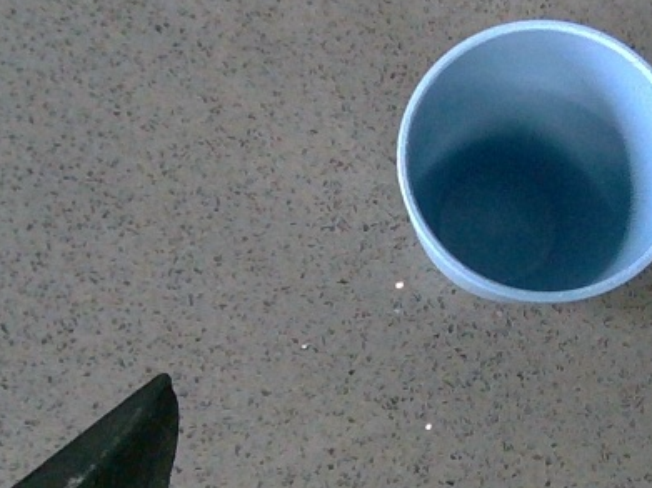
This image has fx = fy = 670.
What distance separates pixel [182, 360] from the camera, in cm? Roughly is fine. Digits only.
28
Report the depth value at pixel [247, 242]. [cm] Roughly is fine. Digits only.
29
i need the depth for pixel [442, 350]
[cm] Roughly is fine. Digits only.
27
what is distance of pixel [184, 152] to the camera
[cm] Roughly is fine. Digits only.
30
